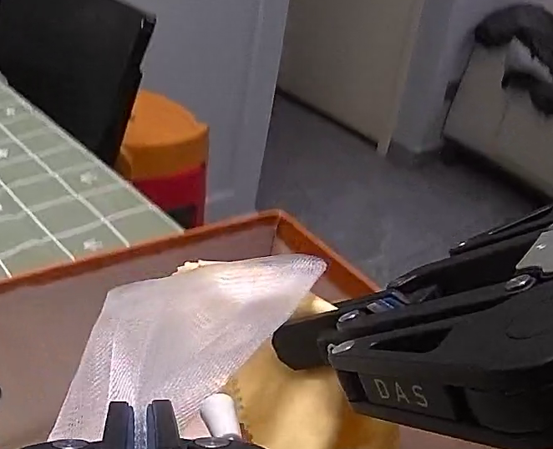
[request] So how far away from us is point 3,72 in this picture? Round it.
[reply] 84 cm
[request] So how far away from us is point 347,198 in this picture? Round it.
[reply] 222 cm
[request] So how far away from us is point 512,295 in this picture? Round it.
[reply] 13 cm
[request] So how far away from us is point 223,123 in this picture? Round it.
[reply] 159 cm
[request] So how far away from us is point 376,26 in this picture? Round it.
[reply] 246 cm
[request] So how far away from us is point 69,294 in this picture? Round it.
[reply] 28 cm
